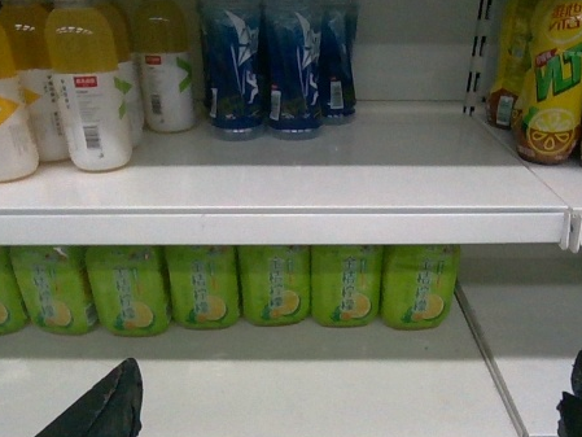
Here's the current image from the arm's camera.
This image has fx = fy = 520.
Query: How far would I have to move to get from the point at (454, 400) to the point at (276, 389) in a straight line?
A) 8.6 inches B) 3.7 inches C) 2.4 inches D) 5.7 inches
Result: A
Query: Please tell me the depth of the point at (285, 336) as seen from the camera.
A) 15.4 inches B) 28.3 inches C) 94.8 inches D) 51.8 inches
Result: B
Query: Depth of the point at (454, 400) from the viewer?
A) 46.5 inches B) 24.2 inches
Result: B
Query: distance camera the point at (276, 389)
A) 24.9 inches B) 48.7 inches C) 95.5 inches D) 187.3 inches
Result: A
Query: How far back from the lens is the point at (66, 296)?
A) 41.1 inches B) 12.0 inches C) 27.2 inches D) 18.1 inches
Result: C
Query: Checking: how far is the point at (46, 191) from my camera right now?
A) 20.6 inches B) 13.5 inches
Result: A
